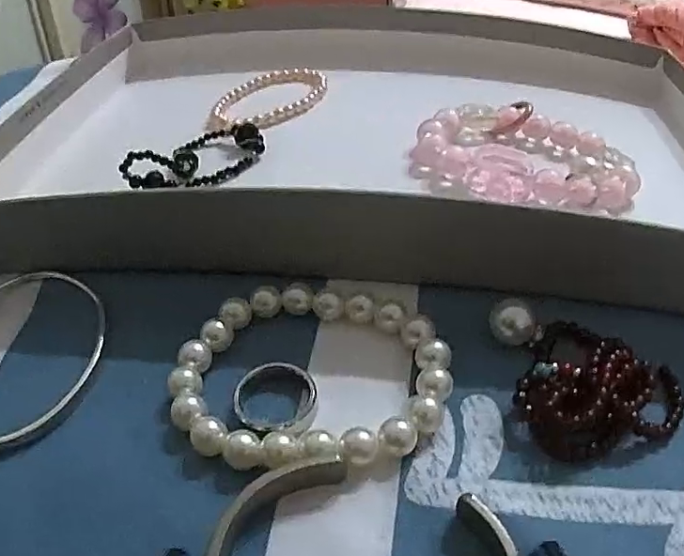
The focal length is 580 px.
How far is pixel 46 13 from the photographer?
1.31m

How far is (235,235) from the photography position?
172 millimetres

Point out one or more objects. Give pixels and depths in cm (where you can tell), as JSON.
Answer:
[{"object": "large pink bead bracelet", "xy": [521, 164]}, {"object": "thin silver bangle", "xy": [19, 362]}, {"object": "white pearl bracelet", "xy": [315, 385]}, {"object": "small pink pearl bracelet", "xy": [272, 91]}, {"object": "grey tray", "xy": [366, 268], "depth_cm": 17.4}, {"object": "black bead bracelet", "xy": [193, 162]}]

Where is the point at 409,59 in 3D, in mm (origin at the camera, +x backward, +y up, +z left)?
(-317, 127, -37)

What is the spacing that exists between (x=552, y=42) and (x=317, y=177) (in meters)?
0.18

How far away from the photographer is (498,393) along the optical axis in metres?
0.15

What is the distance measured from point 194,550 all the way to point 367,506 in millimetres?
42

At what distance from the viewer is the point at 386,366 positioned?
0.512 feet

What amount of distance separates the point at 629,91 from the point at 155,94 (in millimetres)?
268

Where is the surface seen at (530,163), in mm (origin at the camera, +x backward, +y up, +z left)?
(-212, 46, -70)

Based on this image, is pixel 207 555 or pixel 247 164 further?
pixel 247 164

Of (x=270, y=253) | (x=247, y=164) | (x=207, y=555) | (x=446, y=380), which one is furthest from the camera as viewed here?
(x=247, y=164)

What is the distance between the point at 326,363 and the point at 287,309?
23 millimetres

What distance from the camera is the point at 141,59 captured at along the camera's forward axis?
0.33m

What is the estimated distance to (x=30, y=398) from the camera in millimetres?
153

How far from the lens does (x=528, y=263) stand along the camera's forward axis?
0.534 feet

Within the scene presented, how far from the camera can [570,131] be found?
0.24m

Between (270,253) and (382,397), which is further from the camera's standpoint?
(270,253)
